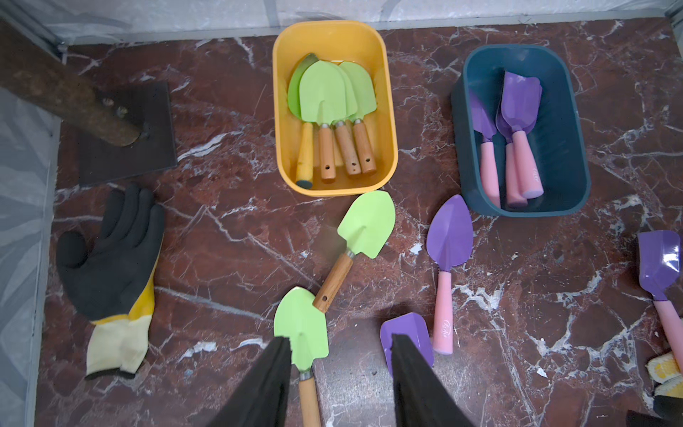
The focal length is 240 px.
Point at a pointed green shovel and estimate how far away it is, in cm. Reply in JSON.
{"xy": [366, 227], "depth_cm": 37.4}
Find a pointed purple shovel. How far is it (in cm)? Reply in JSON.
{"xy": [451, 232], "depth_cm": 37.5}
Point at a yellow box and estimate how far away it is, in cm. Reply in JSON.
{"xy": [340, 40], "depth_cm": 38.0}
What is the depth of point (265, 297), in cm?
35.4
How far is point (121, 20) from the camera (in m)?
0.41
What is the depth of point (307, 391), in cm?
31.5
